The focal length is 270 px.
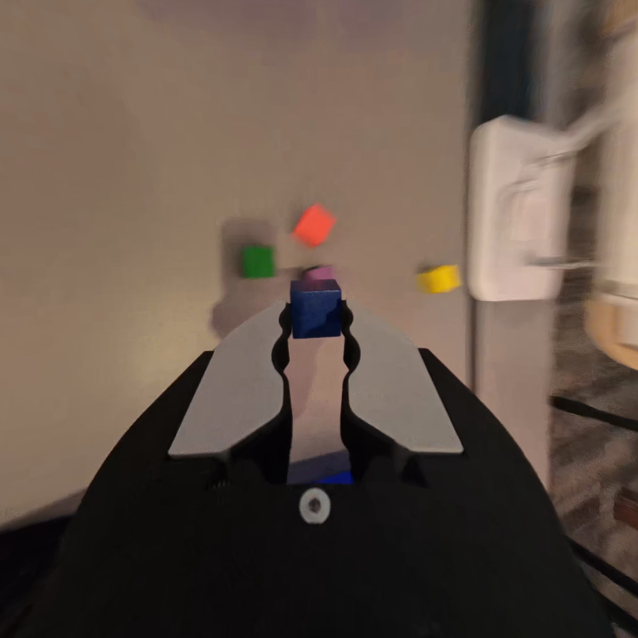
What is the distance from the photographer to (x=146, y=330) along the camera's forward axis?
0.221 meters

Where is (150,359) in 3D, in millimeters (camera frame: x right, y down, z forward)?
(-141, 34, 224)

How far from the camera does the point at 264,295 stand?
25.4cm

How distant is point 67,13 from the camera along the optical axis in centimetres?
18.6

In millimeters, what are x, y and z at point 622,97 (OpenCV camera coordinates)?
(230, -168, 203)

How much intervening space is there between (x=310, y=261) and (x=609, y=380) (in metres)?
2.685

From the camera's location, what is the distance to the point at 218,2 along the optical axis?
21.8 cm

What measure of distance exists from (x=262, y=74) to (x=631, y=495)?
10.810 feet

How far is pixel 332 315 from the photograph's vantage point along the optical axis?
0.444 ft

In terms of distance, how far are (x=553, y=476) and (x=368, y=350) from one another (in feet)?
7.856

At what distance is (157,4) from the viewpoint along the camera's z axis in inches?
8.02

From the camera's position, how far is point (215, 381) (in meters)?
0.083

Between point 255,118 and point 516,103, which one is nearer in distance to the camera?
point 255,118

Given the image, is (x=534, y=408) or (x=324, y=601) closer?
(x=324, y=601)

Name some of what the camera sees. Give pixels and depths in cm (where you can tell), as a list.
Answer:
- pink cube [319,272]
- dark blue cube [315,309]: 13.3 cm
- yellow cube [439,278]: 29.7 cm
- green cube [258,261]: 22.5 cm
- red-orange cube [314,225]: 23.9 cm

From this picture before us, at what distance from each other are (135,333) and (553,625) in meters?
0.259

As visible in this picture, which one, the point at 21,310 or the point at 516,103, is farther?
the point at 516,103

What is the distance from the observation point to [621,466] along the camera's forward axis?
2.023 metres
